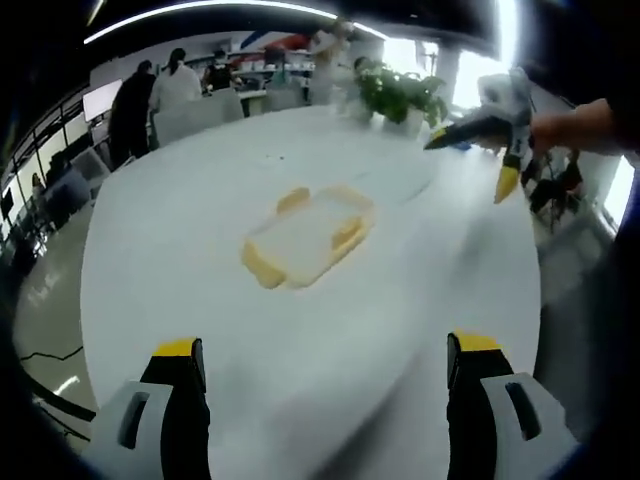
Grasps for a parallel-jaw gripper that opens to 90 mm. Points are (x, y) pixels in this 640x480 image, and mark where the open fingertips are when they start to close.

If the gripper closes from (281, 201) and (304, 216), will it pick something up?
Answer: Yes

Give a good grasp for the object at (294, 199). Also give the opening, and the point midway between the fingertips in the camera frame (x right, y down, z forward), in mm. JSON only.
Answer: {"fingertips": [[268, 222], [315, 196]], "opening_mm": 88, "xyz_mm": [-47, -46, 303]}

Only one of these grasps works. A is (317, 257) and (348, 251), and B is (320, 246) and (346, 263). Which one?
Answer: B

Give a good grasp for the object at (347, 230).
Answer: [[330, 234], [363, 252]]

